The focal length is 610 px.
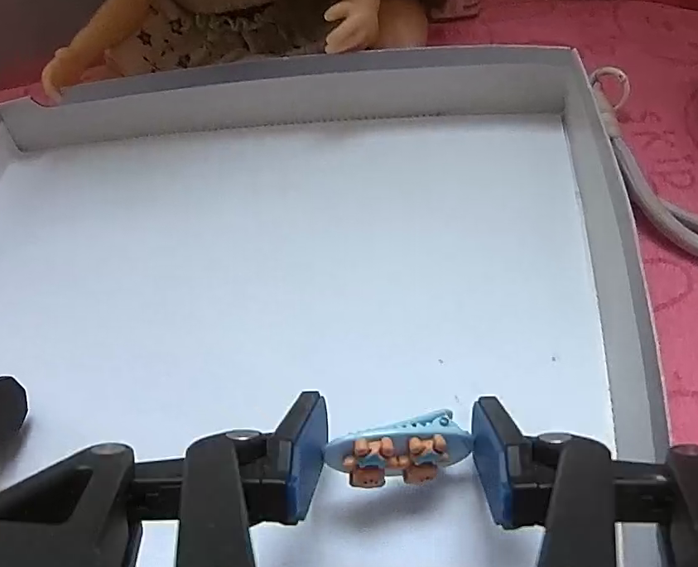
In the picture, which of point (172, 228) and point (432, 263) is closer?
point (432, 263)

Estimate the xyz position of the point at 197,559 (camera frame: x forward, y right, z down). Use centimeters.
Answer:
(6.4, -1.8, 3.1)

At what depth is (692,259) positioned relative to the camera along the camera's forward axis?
19.9 centimetres

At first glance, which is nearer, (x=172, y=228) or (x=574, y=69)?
(x=574, y=69)

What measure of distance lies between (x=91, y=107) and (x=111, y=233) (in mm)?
80

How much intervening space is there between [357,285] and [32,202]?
180 mm

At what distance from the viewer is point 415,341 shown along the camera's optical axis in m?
0.199

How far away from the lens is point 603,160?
0.641ft

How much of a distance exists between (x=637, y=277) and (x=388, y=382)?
0.081 m

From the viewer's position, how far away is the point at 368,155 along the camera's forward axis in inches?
10.13

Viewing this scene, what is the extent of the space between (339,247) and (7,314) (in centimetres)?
14.7

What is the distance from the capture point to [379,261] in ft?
0.726

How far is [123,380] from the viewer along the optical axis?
0.682ft

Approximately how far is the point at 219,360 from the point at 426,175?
11.0cm

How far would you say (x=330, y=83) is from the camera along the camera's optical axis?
26.3cm

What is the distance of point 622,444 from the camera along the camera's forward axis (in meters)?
0.157

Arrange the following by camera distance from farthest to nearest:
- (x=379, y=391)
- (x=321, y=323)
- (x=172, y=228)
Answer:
(x=172, y=228) > (x=321, y=323) > (x=379, y=391)

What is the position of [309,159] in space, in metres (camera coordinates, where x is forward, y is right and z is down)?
(0.263, -0.017, -0.053)

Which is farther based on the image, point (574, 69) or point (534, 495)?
point (574, 69)

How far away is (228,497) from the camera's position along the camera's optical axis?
0.078 metres

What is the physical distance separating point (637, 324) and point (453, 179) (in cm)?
10.7

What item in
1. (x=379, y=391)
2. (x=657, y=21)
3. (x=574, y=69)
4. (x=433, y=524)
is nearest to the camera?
(x=433, y=524)

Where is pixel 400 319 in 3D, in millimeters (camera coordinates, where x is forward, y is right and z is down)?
(205, 17, 12)
